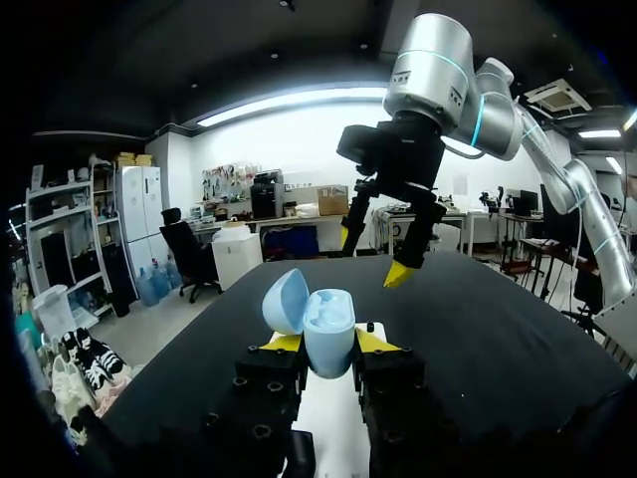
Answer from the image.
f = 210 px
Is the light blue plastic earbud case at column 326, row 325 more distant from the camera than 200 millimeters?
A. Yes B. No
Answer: B.
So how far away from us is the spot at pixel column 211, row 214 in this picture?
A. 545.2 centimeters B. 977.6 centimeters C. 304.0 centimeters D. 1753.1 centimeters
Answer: C.
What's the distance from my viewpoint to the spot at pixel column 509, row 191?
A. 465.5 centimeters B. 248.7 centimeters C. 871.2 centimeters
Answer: B.
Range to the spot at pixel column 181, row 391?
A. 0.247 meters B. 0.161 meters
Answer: B.
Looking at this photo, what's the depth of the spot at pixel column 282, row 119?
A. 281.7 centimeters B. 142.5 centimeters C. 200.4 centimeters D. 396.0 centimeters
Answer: A.
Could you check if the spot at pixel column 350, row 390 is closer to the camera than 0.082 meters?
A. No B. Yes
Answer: A.
